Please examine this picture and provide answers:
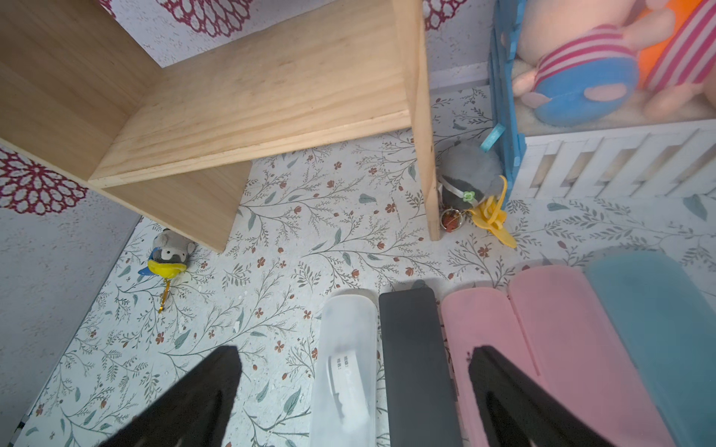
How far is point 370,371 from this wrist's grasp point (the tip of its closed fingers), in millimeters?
237

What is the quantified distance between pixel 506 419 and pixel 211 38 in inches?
26.44

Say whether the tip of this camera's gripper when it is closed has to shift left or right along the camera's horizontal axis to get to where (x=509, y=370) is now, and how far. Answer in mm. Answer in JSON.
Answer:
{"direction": "right", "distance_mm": 48}

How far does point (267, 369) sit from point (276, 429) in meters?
0.065

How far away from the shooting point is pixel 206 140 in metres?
0.245

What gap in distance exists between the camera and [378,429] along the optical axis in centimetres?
28.0

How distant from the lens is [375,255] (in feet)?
1.208

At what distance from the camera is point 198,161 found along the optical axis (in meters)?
0.241

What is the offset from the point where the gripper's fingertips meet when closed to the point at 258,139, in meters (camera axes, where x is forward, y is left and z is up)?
(0.123, 0.085, 0.116)

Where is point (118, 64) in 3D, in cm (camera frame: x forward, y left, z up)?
(32.9, 31.3, 19.0)

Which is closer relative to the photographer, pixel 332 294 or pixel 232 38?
pixel 332 294

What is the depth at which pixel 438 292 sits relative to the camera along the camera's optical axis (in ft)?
1.049

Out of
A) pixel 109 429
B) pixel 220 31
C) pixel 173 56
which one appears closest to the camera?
pixel 109 429

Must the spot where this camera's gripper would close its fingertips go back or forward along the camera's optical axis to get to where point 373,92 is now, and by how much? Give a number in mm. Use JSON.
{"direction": "forward", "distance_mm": 100}

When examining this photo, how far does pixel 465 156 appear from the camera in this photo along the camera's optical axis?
0.296 meters

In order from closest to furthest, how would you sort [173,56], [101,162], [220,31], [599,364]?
[599,364], [101,162], [220,31], [173,56]

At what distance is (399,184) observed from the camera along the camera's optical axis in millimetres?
410

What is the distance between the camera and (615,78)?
24.3cm

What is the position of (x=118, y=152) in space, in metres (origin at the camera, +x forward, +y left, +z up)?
(0.300, 0.285, 0.074)

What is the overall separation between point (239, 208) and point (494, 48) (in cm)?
52.4

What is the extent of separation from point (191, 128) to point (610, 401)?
1.576 ft

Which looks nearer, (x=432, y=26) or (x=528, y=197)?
(x=528, y=197)

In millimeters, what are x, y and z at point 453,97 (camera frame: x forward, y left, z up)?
(459, -180, 207)

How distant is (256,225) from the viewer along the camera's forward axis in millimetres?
472

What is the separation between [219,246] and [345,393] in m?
0.325

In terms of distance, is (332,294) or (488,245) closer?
(488,245)

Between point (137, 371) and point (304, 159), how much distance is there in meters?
0.442
